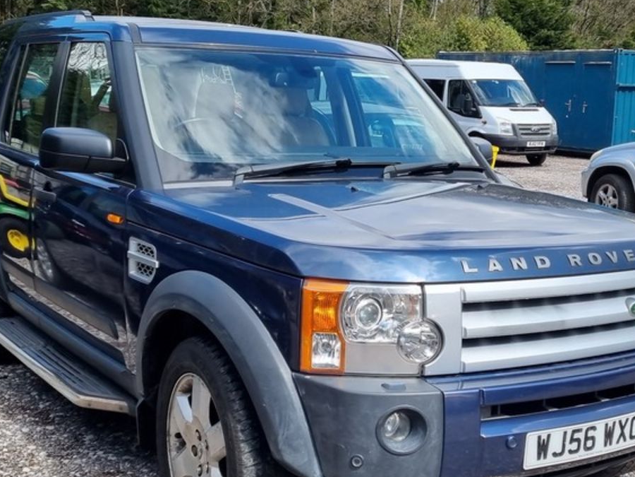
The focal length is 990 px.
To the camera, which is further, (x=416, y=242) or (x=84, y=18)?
(x=84, y=18)

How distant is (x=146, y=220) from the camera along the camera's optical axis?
378cm

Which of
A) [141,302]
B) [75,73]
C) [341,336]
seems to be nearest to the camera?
[341,336]

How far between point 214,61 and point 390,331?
71.6 inches

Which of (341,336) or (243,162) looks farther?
(243,162)

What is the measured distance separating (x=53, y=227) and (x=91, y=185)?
511 mm

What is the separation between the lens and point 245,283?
3192mm

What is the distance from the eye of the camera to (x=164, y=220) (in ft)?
12.0

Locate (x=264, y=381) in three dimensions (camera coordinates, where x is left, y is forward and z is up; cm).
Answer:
(16, 302, -44)

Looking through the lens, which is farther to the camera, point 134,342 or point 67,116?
point 67,116

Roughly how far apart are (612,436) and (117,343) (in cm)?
202

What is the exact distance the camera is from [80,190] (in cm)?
436

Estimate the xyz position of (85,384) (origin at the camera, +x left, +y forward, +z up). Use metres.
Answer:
(1.00, 4.28, -0.63)

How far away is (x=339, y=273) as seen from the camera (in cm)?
295

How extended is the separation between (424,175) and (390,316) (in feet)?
4.81

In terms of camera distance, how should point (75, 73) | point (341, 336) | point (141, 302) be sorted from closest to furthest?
point (341, 336)
point (141, 302)
point (75, 73)

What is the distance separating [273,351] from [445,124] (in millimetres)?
2126

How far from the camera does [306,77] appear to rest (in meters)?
4.47

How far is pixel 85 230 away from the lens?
431cm

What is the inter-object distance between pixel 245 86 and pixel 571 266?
1.73m

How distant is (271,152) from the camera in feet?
13.5

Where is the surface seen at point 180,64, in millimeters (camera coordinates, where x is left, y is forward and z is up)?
(574, 4236, 730)

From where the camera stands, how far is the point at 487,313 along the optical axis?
10.00 feet
